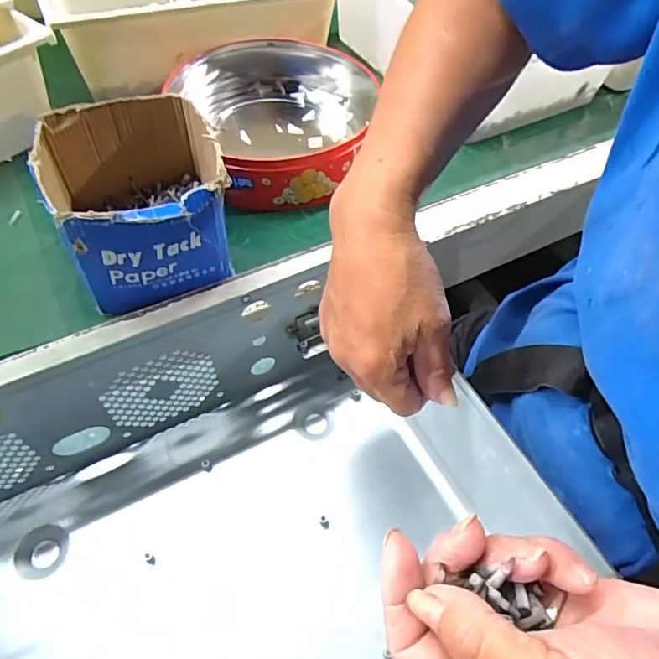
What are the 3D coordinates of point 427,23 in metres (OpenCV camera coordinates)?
(0.052, -0.162, 0.274)

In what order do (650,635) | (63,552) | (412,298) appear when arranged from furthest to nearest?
(63,552) → (412,298) → (650,635)

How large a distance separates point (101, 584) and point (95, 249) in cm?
23.8

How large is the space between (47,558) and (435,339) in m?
0.288

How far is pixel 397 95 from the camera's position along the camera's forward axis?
0.270 meters

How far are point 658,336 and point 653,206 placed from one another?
44mm

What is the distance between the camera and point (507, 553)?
19.0 cm

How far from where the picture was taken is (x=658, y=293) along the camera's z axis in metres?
0.172

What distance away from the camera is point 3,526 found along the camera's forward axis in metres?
0.345

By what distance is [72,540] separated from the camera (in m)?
0.339

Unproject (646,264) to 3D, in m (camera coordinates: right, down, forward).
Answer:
(0.109, -0.022, 0.177)

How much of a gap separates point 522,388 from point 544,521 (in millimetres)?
79

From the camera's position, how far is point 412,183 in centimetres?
25.5

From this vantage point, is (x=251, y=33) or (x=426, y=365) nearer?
(x=426, y=365)

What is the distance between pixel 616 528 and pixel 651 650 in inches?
3.99

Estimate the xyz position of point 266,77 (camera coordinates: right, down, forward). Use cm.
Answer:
(-8.5, -33.9, 69.4)

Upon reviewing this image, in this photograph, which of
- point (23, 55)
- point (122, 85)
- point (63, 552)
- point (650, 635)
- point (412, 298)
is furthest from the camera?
point (122, 85)

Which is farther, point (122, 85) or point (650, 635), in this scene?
point (122, 85)

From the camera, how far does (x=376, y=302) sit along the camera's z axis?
9.92 inches

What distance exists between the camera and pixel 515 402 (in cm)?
31.5

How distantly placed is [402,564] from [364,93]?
2.092 ft

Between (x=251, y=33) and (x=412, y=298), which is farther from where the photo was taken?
(x=251, y=33)

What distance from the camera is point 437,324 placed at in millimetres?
256
